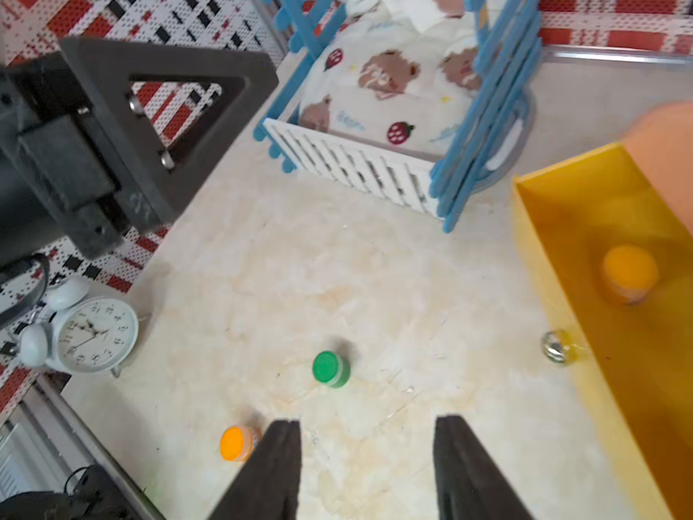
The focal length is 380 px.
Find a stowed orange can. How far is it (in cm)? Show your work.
Pixel: (630, 274)
Endpoints: (610, 290), (648, 252)
Size in the image = √((648 - 610)² + (290 - 252)²) = 54 px
Actual size ≈ 3.5 cm
Depth = focal length · actual size / size in the image = 380 · 3.5 / 54 = 24.6 cm
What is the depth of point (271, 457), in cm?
7.8
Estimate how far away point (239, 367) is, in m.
0.496
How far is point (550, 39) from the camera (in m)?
0.587
